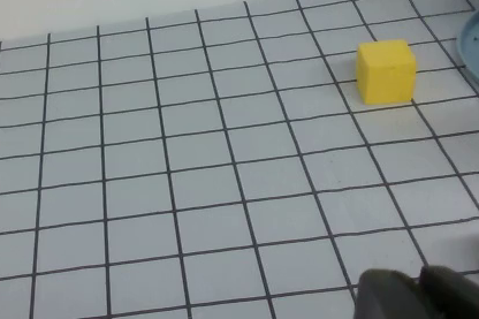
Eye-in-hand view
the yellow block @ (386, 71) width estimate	0.05 m.
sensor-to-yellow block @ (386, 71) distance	0.56 m.
